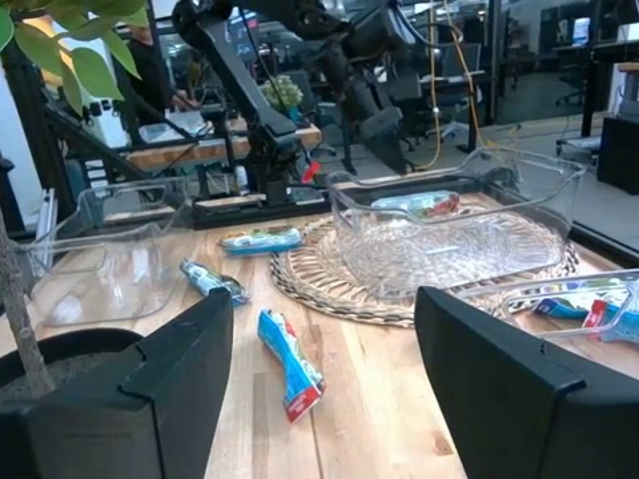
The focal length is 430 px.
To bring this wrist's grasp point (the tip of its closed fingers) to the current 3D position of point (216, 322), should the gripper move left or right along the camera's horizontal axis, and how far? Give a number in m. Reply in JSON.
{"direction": "left", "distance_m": 0.024}

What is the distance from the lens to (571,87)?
16.604ft

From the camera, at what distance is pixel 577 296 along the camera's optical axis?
406 mm

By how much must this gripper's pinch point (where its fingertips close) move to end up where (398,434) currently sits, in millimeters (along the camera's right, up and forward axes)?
(50, -117, 194)

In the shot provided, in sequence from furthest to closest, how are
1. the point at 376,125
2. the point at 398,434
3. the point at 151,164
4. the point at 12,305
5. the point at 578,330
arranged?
the point at 151,164, the point at 376,125, the point at 578,330, the point at 398,434, the point at 12,305

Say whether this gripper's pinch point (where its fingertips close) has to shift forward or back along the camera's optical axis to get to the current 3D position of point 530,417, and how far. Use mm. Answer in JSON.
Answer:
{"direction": "back", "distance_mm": 42}

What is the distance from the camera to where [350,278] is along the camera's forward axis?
51.7 cm

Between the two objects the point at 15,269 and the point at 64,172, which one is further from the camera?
the point at 64,172

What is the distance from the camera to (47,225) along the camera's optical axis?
66.2cm

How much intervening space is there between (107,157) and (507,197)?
65.6cm

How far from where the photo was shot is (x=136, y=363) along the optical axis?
6.6 cm

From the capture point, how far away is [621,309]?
0.368 meters

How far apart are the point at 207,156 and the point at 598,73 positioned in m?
3.880

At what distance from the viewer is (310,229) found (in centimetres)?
68.5

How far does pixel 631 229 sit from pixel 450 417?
3.226 metres

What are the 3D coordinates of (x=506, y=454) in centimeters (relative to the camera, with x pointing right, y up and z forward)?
(3.1, -3.5, 7.4)

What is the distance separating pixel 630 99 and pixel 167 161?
3812mm

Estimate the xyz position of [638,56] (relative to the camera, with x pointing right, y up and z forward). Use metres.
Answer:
(2.581, 1.486, 3.656)

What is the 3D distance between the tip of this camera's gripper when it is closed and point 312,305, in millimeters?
366

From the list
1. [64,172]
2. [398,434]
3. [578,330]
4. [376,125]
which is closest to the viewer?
[398,434]

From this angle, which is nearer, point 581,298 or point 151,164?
point 581,298

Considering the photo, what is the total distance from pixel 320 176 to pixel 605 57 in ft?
13.704

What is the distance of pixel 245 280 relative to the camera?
548 mm

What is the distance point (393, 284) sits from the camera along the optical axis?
47.8 cm

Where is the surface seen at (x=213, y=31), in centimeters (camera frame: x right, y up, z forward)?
(-17.4, 34.1, 69.8)

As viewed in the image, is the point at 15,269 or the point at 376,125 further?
the point at 376,125

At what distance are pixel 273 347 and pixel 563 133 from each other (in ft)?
18.153
